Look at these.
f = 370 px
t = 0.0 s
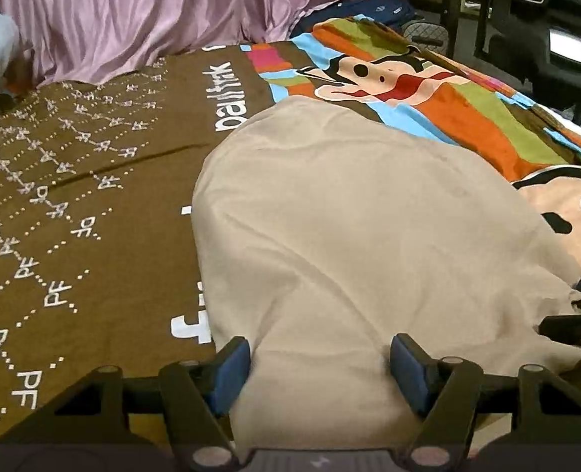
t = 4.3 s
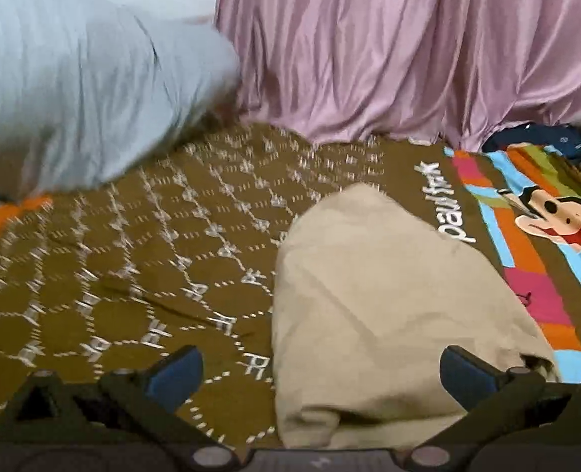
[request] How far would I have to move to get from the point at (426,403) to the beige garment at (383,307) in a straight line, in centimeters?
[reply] 10.7
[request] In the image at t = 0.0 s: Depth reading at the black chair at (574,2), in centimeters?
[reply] 58.6
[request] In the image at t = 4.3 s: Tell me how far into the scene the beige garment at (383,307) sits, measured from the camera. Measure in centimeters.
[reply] 31.9
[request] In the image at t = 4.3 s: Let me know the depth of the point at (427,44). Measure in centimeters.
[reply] 112.6
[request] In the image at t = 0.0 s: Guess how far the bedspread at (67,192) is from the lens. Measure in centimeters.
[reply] 42.3
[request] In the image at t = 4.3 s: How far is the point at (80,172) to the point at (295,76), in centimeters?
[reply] 82.2
